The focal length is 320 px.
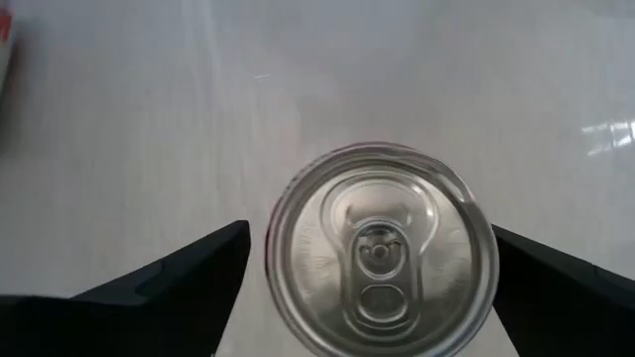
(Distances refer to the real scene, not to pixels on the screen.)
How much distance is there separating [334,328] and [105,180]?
0.209 m

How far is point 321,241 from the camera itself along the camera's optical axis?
89mm

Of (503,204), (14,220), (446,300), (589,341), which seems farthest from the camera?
(14,220)

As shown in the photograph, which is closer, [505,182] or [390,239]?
[390,239]

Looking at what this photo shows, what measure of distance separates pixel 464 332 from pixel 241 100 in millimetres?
196

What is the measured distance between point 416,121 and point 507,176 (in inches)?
2.62

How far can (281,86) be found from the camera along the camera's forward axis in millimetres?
225

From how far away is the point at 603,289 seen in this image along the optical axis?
61 mm

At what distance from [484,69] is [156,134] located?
0.758 ft

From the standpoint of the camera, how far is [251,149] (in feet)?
0.713

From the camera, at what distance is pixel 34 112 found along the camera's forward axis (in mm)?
236

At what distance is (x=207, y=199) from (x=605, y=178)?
252 millimetres

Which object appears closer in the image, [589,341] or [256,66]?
[589,341]

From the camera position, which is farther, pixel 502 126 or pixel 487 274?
pixel 502 126

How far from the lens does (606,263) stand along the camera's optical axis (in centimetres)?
18.7

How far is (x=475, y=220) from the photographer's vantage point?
86mm

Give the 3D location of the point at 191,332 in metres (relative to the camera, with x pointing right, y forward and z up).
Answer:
(-0.030, 0.073, -0.035)

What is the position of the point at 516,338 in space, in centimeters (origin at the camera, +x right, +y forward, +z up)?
(5.1, 8.2, -4.1)

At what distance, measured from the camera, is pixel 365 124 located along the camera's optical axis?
215mm

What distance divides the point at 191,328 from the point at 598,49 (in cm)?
28.5

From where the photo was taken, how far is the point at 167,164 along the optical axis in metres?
0.220

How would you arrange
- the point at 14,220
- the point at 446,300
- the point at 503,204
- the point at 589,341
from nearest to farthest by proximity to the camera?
the point at 589,341 → the point at 446,300 → the point at 503,204 → the point at 14,220

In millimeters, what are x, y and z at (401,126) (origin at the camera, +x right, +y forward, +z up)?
(54, 213, 37)
